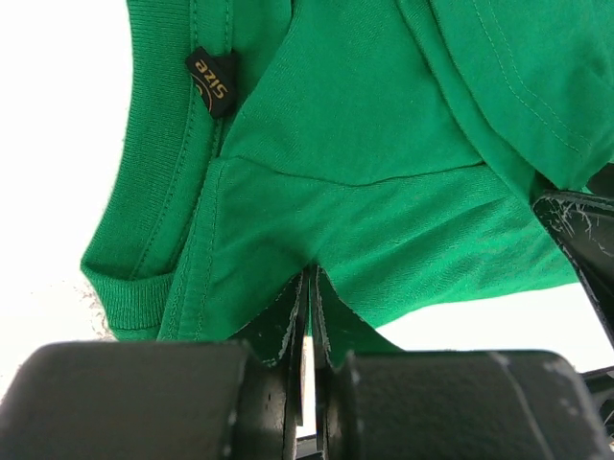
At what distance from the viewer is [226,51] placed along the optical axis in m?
0.10

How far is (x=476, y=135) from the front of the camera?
0.14 meters

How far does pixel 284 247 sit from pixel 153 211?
4.4cm

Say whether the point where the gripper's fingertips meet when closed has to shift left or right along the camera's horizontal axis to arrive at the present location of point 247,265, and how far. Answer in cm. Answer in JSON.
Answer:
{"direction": "left", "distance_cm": 2.0}

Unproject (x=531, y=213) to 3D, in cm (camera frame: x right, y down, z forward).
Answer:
(10.6, -0.9, 18.1)

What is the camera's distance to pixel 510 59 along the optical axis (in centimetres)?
13.6

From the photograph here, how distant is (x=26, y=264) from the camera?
11.2 centimetres

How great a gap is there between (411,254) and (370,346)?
0.09 meters

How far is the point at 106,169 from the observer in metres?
0.11

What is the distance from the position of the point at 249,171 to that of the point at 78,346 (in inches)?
3.27

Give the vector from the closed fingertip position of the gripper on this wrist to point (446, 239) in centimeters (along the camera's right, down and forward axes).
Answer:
(6.0, -1.5, 1.5)

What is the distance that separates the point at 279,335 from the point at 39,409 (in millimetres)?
55

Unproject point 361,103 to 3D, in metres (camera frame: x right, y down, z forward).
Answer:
(0.016, -0.042, 0.122)

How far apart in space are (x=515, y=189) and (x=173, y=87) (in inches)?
5.37

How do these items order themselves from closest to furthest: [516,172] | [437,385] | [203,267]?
[437,385]
[203,267]
[516,172]

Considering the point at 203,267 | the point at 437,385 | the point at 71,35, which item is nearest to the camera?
the point at 437,385

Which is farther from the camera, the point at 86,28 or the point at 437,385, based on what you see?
the point at 86,28

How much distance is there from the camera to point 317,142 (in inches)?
4.68

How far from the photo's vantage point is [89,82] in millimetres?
98

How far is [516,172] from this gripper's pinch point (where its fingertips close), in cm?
9.6

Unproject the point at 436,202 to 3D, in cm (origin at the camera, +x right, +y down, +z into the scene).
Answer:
(5.1, -1.2, 15.3)

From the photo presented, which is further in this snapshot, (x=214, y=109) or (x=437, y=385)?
(x=214, y=109)

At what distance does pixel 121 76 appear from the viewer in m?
0.10

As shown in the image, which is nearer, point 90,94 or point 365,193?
point 90,94

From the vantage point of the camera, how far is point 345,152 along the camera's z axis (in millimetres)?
125

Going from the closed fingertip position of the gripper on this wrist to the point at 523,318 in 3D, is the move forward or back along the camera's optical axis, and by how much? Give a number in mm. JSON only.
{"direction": "forward", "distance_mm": 90}
